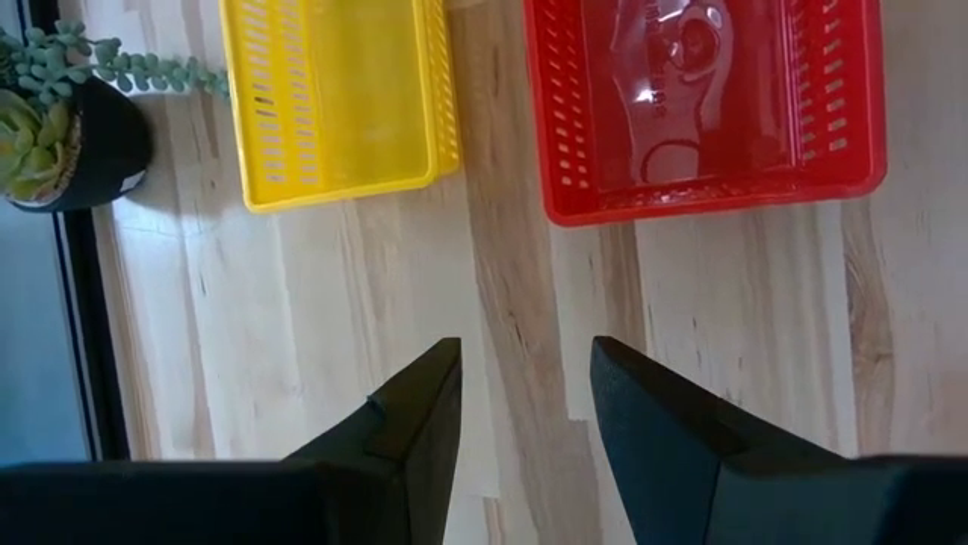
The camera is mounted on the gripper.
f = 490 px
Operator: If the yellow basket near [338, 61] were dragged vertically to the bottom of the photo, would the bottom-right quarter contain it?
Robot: no
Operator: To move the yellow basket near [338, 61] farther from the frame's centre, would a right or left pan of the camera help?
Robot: right
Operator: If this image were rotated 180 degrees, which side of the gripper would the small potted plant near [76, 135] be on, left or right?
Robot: right
